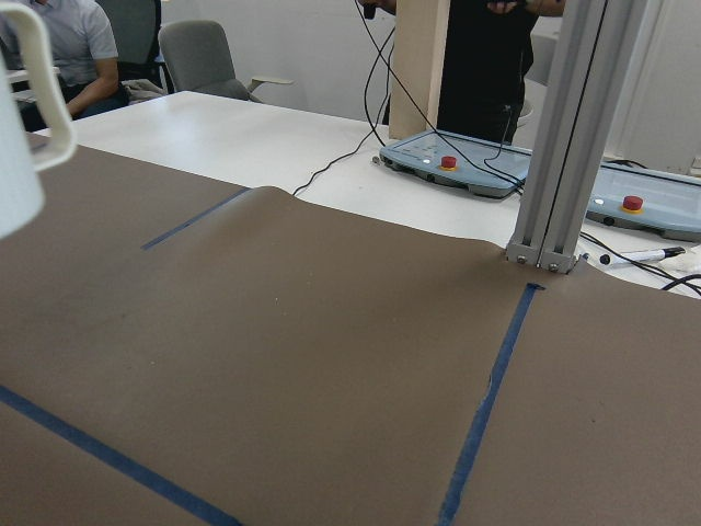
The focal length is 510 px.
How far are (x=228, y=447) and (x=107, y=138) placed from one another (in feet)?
3.499

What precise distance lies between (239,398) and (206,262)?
0.208 m

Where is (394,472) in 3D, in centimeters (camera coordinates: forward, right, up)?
(33.1, 2.8, -13.8)

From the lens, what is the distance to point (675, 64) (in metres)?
1.978

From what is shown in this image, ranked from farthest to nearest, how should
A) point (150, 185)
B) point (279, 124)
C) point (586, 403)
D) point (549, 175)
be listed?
point (279, 124) → point (150, 185) → point (549, 175) → point (586, 403)

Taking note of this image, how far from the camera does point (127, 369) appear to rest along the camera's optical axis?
40.8 centimetres

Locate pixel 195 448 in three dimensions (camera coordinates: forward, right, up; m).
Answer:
(0.345, -0.107, -0.128)

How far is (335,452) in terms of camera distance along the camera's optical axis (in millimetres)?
345

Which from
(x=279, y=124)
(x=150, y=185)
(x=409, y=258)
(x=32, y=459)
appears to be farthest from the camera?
(x=279, y=124)

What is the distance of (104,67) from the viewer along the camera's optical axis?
7.055 feet

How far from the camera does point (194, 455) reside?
1.116 feet

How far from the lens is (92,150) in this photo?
840mm

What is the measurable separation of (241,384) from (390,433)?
123mm

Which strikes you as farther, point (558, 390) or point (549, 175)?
point (549, 175)

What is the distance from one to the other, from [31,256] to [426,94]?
0.876 meters

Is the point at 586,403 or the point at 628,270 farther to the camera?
the point at 628,270

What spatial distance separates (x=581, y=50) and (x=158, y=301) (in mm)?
441

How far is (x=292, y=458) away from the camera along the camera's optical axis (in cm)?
34.0

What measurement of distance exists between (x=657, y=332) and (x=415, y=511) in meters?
0.297

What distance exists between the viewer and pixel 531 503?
0.315 metres

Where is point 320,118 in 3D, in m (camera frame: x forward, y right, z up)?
(1.368, -0.085, 0.385)

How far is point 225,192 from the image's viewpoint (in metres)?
0.706

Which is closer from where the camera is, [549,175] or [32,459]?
[32,459]
